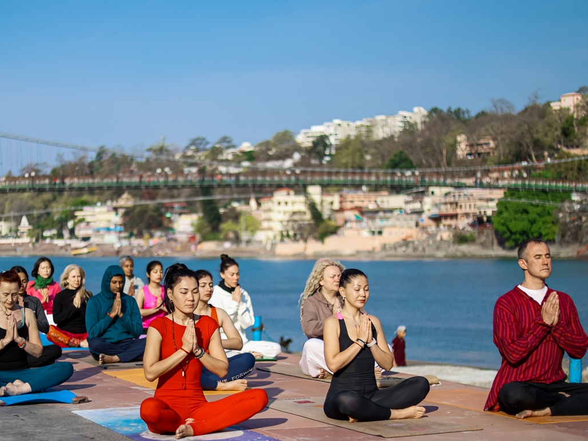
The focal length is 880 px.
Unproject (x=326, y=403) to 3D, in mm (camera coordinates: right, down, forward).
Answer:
(168, 949, 4531)

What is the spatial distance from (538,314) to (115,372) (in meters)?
3.22

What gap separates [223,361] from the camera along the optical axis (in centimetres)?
408

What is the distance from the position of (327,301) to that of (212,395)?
4.52ft

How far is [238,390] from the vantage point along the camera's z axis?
549cm

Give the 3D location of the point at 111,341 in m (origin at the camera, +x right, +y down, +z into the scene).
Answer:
(-1.46, 0.96, 6.99)

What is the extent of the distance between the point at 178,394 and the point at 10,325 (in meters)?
1.48

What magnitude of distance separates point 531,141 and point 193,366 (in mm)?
72065

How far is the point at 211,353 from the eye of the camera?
4105mm

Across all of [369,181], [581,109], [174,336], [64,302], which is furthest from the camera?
[581,109]

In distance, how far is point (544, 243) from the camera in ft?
15.5

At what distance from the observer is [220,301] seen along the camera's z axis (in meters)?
7.26

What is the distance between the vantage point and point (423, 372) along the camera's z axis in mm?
10299

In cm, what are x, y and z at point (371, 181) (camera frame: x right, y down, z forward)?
(434, -219, 4888)

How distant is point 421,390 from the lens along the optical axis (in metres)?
4.64

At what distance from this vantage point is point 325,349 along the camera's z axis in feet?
14.4

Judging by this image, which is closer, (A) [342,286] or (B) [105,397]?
(A) [342,286]

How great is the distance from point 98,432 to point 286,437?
0.89 meters

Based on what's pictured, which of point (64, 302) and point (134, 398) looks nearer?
point (134, 398)

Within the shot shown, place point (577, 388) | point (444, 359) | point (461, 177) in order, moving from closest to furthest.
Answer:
1. point (577, 388)
2. point (444, 359)
3. point (461, 177)

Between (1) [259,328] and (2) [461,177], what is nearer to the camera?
(1) [259,328]

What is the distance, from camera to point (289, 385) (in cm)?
602

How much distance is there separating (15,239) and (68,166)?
3245cm
